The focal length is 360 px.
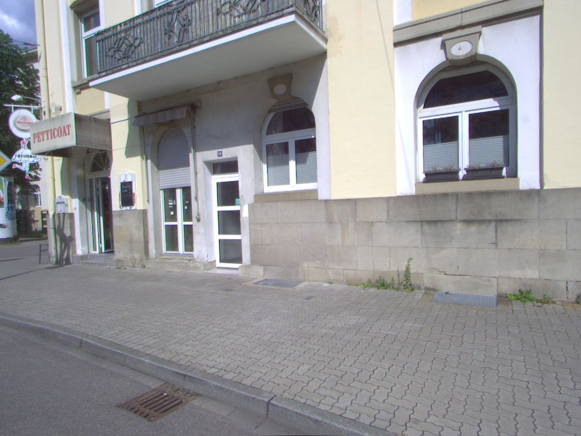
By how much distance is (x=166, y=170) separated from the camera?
9266mm

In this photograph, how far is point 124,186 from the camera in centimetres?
955

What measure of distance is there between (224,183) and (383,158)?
4.38 metres

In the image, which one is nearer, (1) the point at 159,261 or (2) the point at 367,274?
(2) the point at 367,274

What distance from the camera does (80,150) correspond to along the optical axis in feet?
35.3

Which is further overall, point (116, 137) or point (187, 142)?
point (116, 137)

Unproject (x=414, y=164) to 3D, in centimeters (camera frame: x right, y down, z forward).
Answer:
(208, -86, 595)

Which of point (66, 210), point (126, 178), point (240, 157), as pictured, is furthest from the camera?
point (66, 210)

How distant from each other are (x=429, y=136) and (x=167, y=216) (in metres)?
6.69

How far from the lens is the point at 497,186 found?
17.5ft

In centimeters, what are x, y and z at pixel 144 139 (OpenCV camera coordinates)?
(-373, -192, 922)

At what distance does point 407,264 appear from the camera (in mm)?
5897

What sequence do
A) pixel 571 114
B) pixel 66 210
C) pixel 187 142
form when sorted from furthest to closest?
pixel 66 210
pixel 187 142
pixel 571 114

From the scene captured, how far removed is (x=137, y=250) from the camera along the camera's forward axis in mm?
9370

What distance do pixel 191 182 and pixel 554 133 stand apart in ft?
23.0

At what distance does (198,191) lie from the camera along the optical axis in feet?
27.6

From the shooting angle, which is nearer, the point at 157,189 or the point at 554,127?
the point at 554,127

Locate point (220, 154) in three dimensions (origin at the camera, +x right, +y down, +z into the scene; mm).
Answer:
(-1551, -1352, 8018)

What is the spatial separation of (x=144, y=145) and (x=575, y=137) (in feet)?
29.1

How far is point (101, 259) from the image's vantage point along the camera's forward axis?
34.7ft

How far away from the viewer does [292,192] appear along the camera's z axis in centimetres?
745

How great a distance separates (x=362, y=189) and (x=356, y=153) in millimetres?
626

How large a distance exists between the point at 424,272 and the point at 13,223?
80.9 feet
